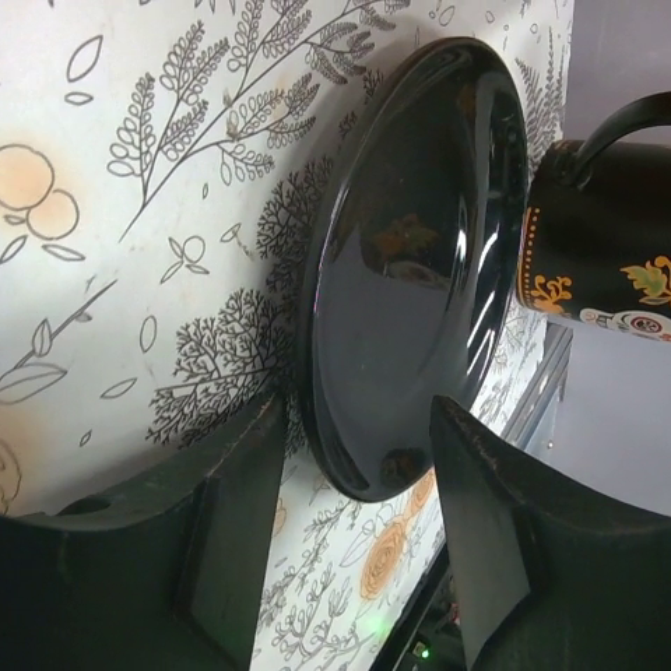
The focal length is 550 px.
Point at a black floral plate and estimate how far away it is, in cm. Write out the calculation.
Pixel: (417, 234)
Opposite edges: (366, 501), (455, 38)
Apparent size = √((455 − 366)² + (501 − 38)²) = 471 px
Real size ≈ 13.9 cm
Depth = focal length × real size / apparent size = 550 × 13.9 / 471 = 16.2 cm
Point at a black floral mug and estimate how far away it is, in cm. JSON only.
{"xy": [646, 243], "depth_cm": 26.5}
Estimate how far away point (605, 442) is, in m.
0.53
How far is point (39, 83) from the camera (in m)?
0.08
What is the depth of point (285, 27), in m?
0.12
